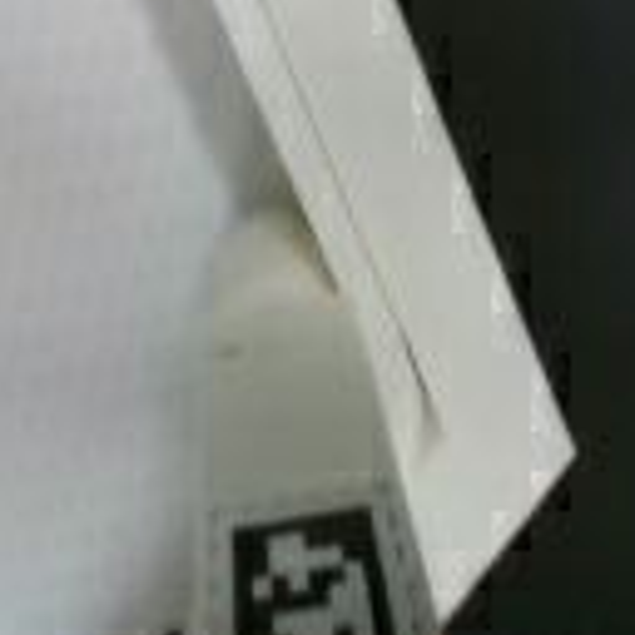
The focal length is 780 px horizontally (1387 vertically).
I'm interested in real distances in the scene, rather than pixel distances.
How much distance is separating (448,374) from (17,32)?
0.102 metres

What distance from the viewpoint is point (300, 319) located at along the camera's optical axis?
15.2cm

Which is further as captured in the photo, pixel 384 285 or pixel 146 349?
pixel 146 349

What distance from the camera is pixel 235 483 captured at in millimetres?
126

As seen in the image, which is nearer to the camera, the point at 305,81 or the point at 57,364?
the point at 305,81

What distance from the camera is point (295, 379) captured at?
14.1cm

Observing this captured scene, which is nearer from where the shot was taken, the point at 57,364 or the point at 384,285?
the point at 384,285

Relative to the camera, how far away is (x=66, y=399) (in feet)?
0.612

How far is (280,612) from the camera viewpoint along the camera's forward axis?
0.362 feet

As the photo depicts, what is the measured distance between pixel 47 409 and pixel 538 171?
12.1cm

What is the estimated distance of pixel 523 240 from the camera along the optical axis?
18.8 centimetres

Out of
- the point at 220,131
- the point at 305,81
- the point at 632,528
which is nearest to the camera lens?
the point at 305,81

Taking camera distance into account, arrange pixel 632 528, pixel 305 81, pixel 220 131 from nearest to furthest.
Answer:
pixel 305 81 → pixel 220 131 → pixel 632 528

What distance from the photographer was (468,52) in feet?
0.589

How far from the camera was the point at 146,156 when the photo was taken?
0.582 feet

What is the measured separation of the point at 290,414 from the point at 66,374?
0.074 metres

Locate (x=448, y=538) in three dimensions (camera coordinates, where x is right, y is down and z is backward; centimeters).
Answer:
(2.8, 2.7, -16.9)

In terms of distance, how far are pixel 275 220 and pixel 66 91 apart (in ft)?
0.161

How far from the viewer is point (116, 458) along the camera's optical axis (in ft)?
0.623

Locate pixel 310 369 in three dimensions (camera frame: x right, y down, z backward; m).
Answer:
(-0.001, 0.005, -0.143)

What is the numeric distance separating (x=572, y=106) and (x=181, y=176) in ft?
0.299

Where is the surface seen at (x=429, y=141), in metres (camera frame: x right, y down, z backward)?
(0.022, -0.019, -0.153)

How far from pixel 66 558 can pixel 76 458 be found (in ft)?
0.050
